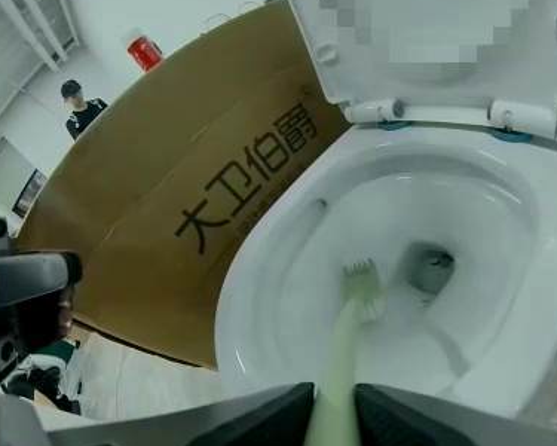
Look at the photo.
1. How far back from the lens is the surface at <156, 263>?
38.1 centimetres.
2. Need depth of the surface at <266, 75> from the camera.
39.8 centimetres.
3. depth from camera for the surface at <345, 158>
33.2 centimetres.
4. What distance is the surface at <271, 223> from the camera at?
32.2 centimetres.
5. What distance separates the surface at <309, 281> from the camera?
33.1 centimetres.
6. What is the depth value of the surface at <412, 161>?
28.6 centimetres.
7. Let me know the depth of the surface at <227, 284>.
28.8 centimetres.
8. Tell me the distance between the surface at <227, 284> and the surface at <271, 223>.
10.1 centimetres.
